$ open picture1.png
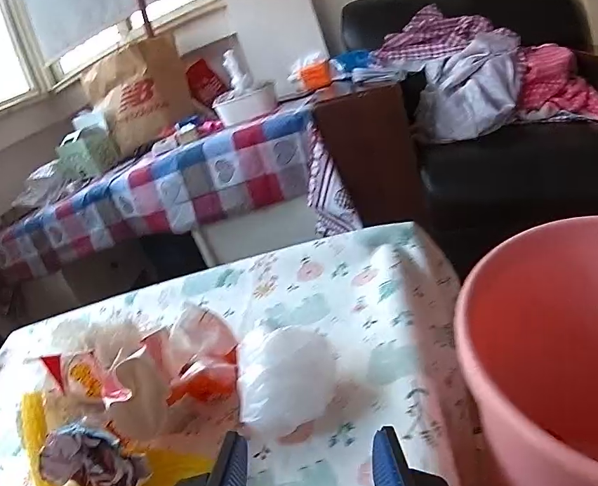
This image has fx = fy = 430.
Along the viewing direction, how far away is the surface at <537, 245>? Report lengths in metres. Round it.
0.26 metres
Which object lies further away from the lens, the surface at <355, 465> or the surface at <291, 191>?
The surface at <291, 191>
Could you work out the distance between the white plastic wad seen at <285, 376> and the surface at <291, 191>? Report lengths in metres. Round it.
0.81 metres
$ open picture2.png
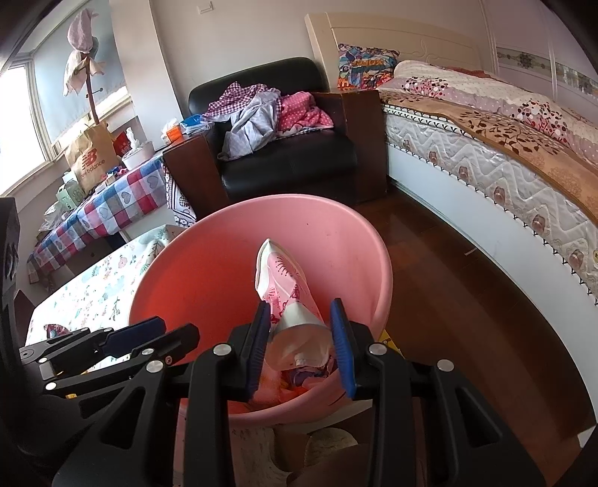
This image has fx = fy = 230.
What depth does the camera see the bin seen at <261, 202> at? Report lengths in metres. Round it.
0.25 metres
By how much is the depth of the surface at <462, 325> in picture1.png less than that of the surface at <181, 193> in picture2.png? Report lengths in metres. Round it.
0.58 metres
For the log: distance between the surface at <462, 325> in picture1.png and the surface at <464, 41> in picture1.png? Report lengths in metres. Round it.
1.18 metres
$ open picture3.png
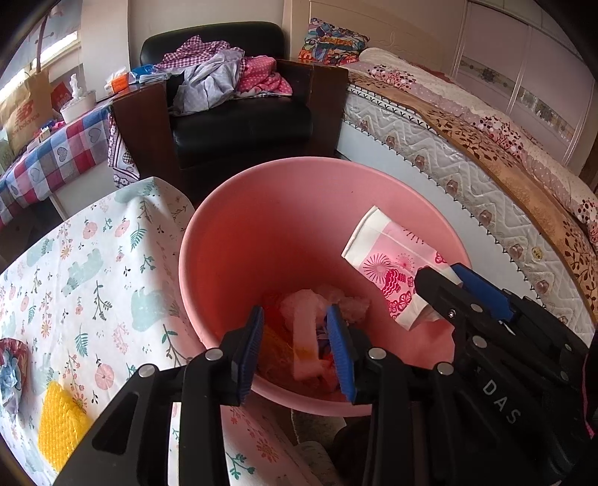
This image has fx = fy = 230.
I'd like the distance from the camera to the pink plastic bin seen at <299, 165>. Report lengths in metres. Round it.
0.21 metres
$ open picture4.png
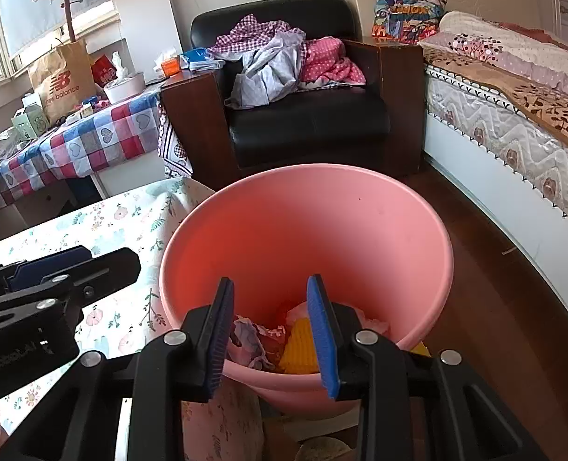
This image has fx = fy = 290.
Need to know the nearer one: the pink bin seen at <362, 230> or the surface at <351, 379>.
The surface at <351, 379>
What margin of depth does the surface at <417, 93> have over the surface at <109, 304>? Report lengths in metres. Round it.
0.63 metres
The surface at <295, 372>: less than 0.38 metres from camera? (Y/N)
Y
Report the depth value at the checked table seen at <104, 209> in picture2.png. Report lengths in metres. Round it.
0.73 metres
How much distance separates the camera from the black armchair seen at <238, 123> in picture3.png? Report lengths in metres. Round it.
0.71 metres
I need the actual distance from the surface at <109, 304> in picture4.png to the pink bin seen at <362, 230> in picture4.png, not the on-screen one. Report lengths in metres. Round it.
0.27 metres
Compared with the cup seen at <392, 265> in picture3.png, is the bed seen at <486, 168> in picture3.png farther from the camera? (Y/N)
Y
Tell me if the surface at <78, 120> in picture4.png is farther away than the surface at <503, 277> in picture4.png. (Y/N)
Y
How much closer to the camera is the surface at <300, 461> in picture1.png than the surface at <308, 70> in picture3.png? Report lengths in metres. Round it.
0.47 metres
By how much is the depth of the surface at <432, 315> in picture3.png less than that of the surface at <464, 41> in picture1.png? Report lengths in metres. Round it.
0.98 metres
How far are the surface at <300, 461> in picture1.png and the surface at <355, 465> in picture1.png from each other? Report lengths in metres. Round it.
0.03 metres
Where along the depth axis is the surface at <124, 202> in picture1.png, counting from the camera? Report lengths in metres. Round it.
1.06 metres
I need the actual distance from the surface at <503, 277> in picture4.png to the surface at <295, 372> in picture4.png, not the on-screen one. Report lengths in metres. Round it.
0.75 metres
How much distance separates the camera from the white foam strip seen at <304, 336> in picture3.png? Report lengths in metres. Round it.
0.25 metres
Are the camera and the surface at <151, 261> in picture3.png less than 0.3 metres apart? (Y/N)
Y
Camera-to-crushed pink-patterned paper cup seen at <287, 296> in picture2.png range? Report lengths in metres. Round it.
0.12 metres
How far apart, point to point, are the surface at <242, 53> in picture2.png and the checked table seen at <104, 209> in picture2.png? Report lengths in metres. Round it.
1.19 metres
